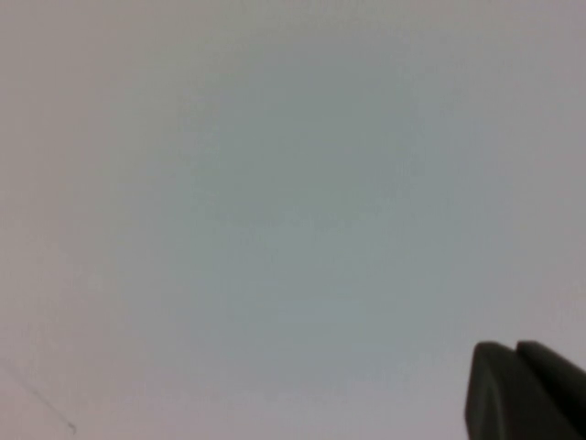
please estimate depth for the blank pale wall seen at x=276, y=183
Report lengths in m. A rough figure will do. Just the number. 0.53
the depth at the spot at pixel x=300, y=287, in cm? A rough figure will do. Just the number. 55
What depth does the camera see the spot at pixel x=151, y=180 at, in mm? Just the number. 555
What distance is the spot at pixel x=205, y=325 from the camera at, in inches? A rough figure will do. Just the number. 22
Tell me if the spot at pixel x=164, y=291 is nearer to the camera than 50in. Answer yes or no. yes
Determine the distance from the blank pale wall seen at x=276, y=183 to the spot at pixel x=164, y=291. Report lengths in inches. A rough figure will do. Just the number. 6
